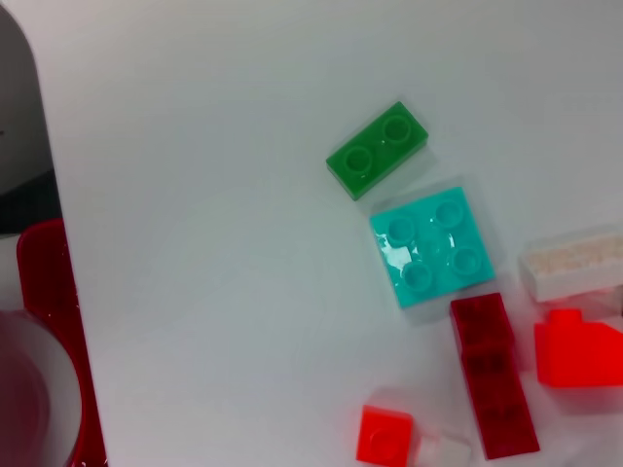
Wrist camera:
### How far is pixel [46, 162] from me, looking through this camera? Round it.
86 cm

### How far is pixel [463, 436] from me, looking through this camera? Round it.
19 cm

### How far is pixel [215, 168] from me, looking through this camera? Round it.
20 cm

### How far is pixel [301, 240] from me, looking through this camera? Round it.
20 cm

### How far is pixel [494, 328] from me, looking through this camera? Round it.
18 cm

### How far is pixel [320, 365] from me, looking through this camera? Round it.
19 cm

